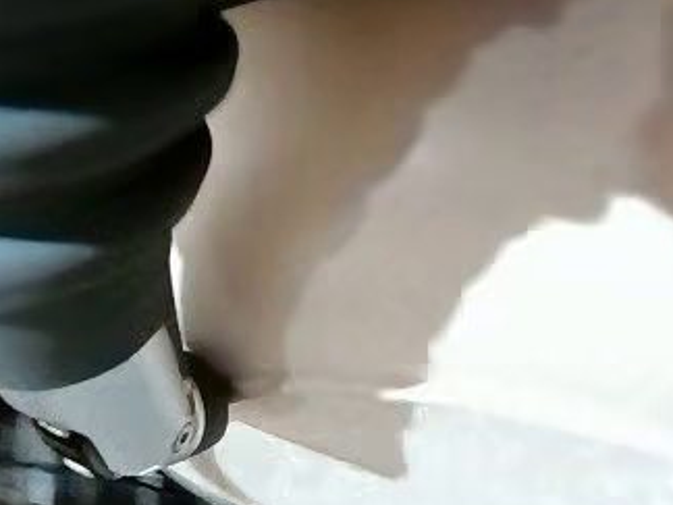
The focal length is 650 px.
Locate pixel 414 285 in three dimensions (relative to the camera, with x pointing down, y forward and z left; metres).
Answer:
(0.006, 0.116, -0.014)

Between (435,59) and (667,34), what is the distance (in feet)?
0.09

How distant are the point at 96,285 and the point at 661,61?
0.07 m

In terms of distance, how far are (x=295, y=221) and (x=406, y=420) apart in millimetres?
58

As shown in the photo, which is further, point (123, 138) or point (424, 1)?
point (424, 1)

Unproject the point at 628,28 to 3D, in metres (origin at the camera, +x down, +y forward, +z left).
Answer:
(-0.027, 0.090, -0.036)

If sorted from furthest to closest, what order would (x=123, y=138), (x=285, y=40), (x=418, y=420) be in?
(x=418, y=420) → (x=285, y=40) → (x=123, y=138)

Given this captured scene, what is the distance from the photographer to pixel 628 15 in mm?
89

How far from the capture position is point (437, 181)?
4.17 inches

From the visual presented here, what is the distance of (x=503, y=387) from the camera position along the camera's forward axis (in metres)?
0.11

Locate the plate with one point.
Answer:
(599, 310)

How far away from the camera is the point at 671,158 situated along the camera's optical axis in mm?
97

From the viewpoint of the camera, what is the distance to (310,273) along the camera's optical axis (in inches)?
4.72

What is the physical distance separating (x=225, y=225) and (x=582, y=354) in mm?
65

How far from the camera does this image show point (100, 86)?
2.28 inches

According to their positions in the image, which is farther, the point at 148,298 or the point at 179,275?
the point at 179,275

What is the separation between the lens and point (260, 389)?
12.9 cm

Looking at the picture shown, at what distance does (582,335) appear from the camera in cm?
11.2
